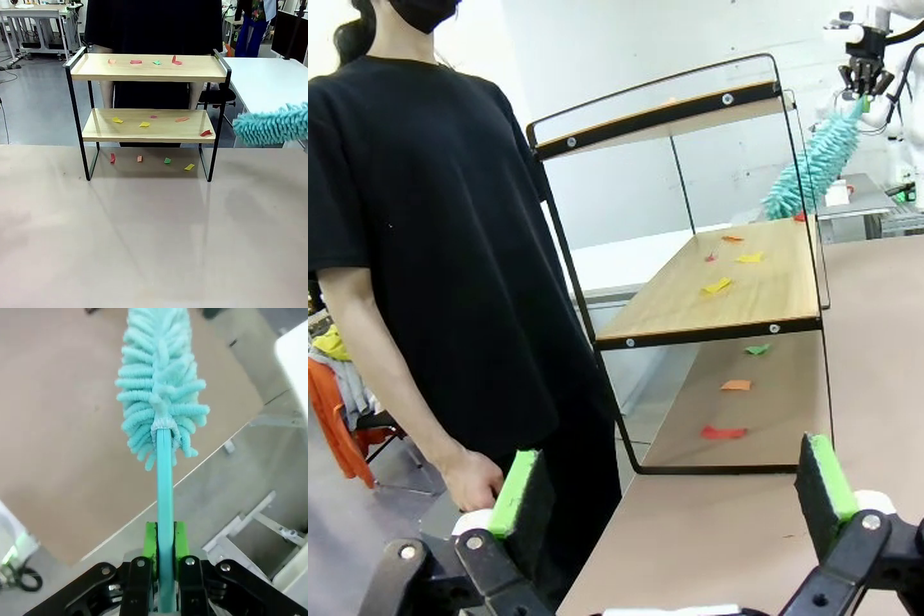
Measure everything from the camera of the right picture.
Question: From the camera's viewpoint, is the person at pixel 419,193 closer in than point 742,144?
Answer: yes

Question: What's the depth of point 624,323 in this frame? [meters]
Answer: Maybe 0.436 m.

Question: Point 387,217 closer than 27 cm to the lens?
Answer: no

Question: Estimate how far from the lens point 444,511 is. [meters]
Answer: 1.262 m from the camera.

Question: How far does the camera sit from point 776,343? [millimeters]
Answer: 653 mm from the camera.

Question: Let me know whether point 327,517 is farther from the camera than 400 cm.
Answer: no

